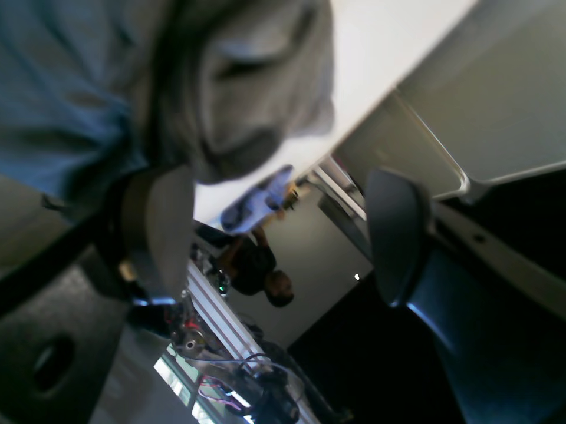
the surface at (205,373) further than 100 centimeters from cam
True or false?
False.
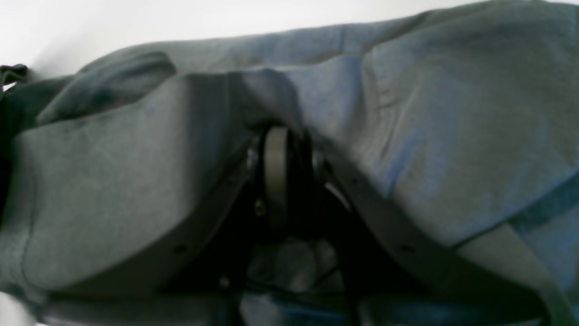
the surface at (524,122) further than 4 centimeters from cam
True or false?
True.
